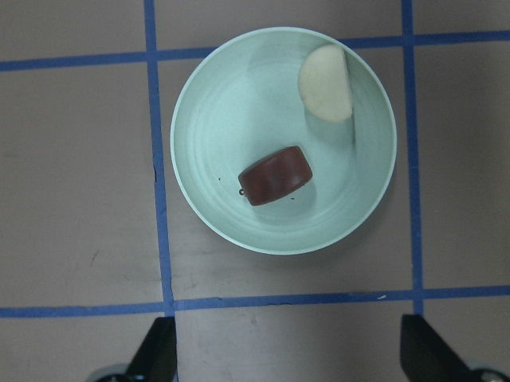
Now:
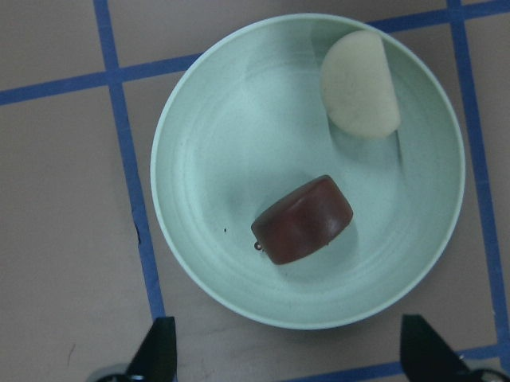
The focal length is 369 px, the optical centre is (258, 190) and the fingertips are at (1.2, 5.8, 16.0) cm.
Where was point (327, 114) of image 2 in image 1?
[302, 101]
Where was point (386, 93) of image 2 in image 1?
[343, 91]
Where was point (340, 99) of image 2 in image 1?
[311, 91]
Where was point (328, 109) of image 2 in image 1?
[302, 97]
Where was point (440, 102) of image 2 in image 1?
[383, 102]
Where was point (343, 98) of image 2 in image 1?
[313, 91]
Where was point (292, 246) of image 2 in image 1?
[265, 192]
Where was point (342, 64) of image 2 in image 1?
[314, 67]
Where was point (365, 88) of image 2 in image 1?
[328, 85]
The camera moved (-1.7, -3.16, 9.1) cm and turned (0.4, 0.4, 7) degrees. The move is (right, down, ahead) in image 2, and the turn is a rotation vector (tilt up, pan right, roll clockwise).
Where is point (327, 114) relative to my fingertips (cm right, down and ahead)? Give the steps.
In image 1: (302, 101)
Lens distortion: small
Without the rotation = (302, 101) rotated by (-0.4, -0.4, -7) degrees = (288, 99)
Disparity in x = 288 - 327 = -39 px
Pixels from centre = 288 - 258 = 30 px
Depth = (focal length · move right - pixels from centre · move ahead) / disparity = (369 · (-1.7) - 30 · 9.1) / (-39) = (-627.3 - 273) / (-39) = -900.3 / (-39) = 23.1 cm
Right of the camera = (x - centre x) · depth / focal length = (327 - 258) · 23.1 / 369 = 4.3 cm
Down from the camera = (y - centre y) · depth / focal length = (114 - 190) · 23.1 / 369 = -4.8 cm
Offset = (right, down, depth) - fingertips = (4.3, -4.8, 23.1) - (1.2, 5.8, 16.0) = (3.1, -10.6, 7.1) cm
Between the fingers? no
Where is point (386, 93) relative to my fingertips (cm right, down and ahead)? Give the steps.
In image 1: (343, 91)
Lens distortion: small
Without the rotation = (343, 91) rotated by (-0.4, -0.4, -7) degrees = (328, 84)
Disparity in x = 328 - 386 = -58 px
Pixels from centre = 328 - 258 = 70 px
Depth = (focal length · move right - pixels from centre · move ahead) / disparity = (369 · (-1.7) - 70 · 9.1) / (-58) = (-627.3 - 637) / (-58) = -1264.3 / (-58) = 21.8 cm
Right of the camera = (x - centre x) · depth / focal length = (386 - 258) · 21.8 / 369 = 7.6 cm
Down from the camera = (y - centre y) · depth / focal length = (93 - 190) · 21.8 / 369 = -5.7 cm
Offset = (right, down, depth) - fingertips = (7.6, -5.7, 21.8) - (1.2, 5.8, 16.0) = (6.4, -11.5, 5.8) cm
Between the fingers? no
